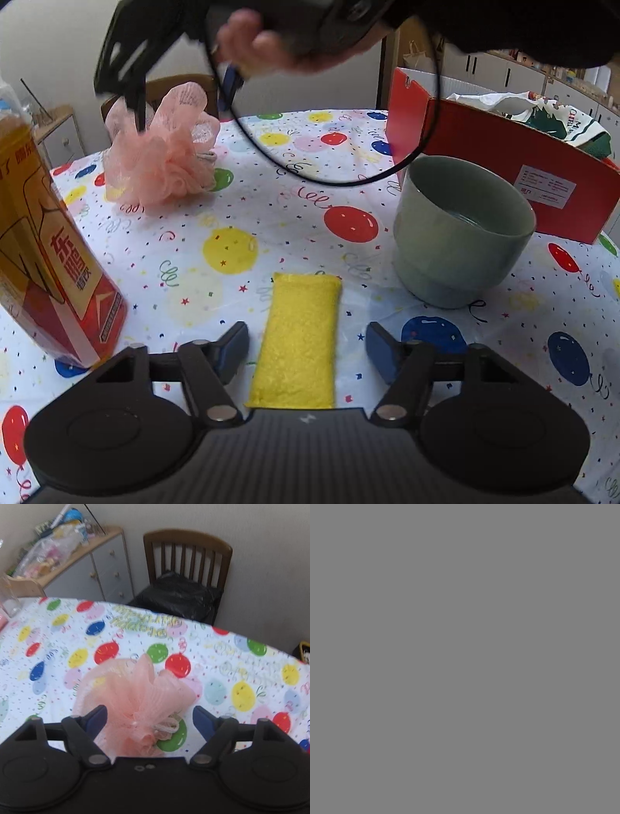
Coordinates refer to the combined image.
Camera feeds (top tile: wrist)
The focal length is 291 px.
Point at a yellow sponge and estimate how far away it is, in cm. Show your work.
Pixel: (299, 341)
Edge pixels: (262, 339), (336, 343)
Span in pixels = √((336 - 262)² + (343 - 339)²) = 74 px
Real span ≈ 4.1 cm
Distance from the camera = focal length · real span / span in pixels = 291 · 4.1 / 74 = 16.1 cm
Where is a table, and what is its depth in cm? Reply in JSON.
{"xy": [240, 216], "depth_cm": 24.5}
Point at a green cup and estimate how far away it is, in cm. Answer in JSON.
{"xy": [461, 232], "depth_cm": 12.7}
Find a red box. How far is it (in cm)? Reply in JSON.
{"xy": [504, 155], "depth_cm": 19.3}
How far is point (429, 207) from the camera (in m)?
0.14
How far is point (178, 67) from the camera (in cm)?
80.2
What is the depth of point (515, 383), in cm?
6.1
